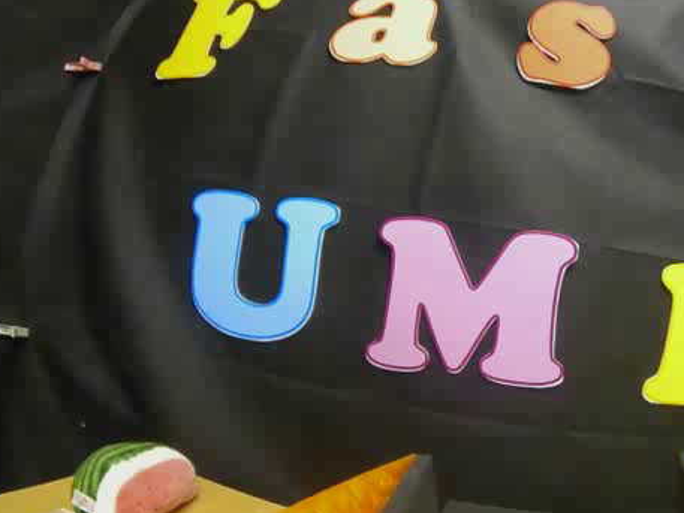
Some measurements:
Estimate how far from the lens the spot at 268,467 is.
909 mm
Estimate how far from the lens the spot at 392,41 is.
955 mm
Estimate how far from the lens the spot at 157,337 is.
1012 mm
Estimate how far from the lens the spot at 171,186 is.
1052 mm
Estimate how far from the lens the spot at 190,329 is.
991 mm
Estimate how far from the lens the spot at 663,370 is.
717 mm
